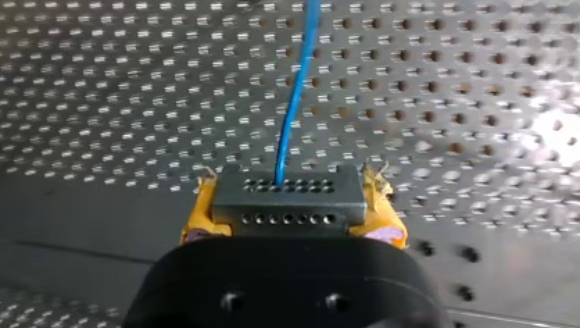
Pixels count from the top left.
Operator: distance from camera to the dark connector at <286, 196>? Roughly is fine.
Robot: about 12 centimeters
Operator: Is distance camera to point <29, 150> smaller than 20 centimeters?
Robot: nope
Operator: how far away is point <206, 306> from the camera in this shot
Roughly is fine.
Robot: about 7 centimeters
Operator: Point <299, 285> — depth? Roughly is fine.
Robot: about 8 centimeters
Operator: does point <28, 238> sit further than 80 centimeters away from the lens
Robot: nope
